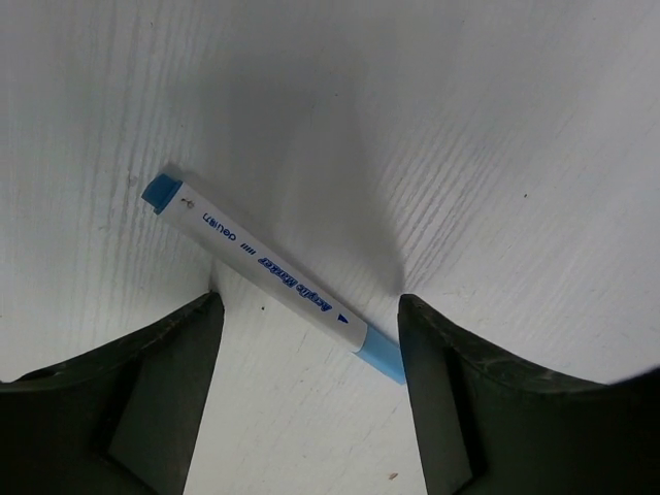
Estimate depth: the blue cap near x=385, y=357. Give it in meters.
About 0.160 metres.

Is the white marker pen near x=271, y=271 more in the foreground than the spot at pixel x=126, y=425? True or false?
False.

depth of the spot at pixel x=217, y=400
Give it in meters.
About 0.181 metres.

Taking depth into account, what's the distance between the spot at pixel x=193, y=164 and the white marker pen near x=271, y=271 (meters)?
About 0.042 metres.

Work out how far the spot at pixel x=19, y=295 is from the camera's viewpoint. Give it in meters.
About 0.143 metres.

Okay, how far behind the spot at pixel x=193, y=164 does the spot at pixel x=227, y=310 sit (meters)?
About 0.031 metres.

